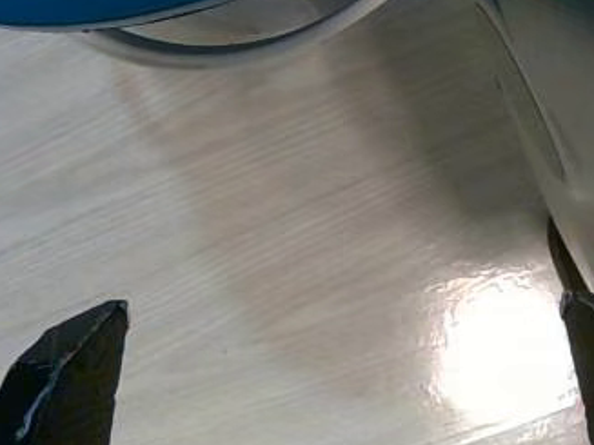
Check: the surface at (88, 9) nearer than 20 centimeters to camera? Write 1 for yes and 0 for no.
1
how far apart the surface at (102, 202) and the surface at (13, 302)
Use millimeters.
About 98 millimeters apart.
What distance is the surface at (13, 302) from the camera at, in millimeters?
I'd estimate 518 millimeters.
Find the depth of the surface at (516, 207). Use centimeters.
About 46.3 centimeters.
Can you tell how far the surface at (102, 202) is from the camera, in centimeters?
Roughly 50.5 centimeters from the viewpoint.
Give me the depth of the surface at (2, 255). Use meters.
The surface at (2, 255) sits about 0.518 meters away.
